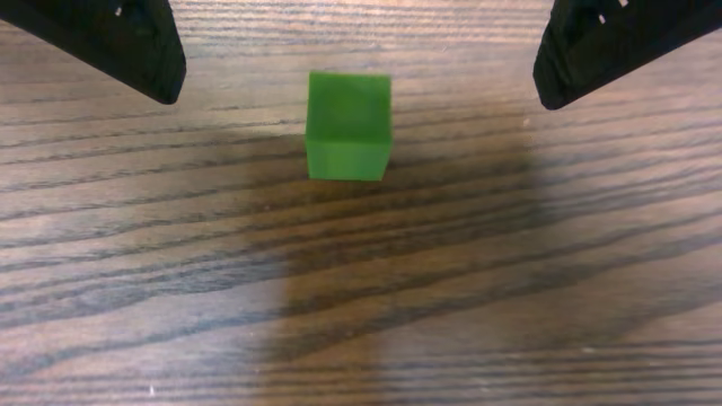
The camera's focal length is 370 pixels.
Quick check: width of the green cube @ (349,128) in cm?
2.5
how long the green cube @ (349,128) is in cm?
3.5
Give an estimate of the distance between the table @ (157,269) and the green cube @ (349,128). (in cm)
7.6
